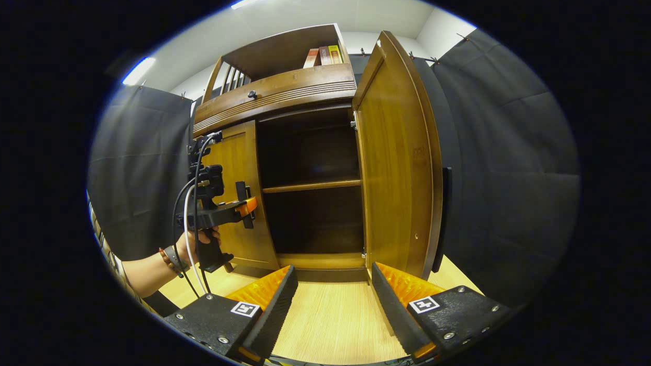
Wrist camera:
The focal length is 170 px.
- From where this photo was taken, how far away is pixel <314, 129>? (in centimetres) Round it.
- Estimated at 71 cm.
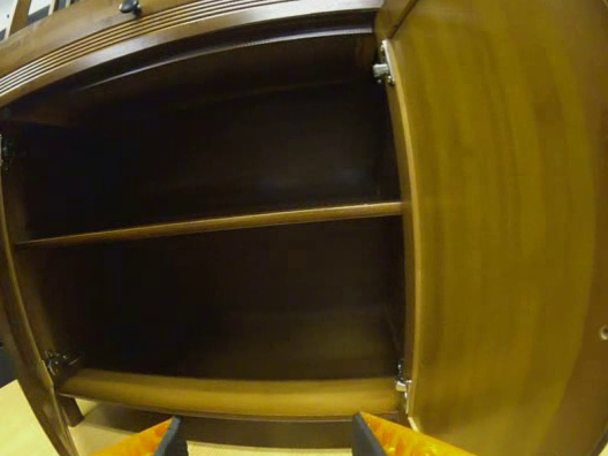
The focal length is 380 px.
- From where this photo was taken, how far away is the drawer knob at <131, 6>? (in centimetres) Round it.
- Estimated at 33 cm.
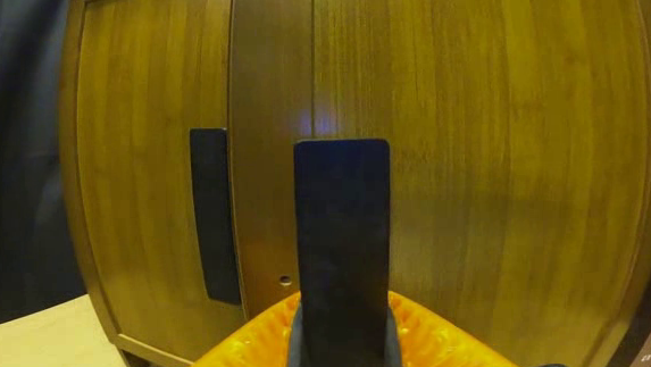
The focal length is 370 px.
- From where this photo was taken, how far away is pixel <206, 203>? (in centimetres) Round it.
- Estimated at 24 cm.
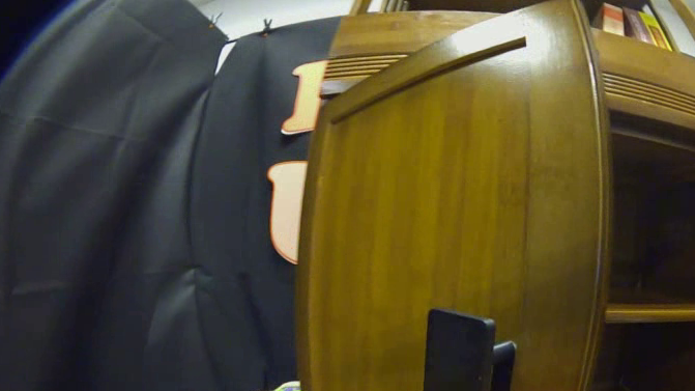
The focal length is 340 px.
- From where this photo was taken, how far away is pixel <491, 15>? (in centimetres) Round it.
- Estimated at 34 cm.
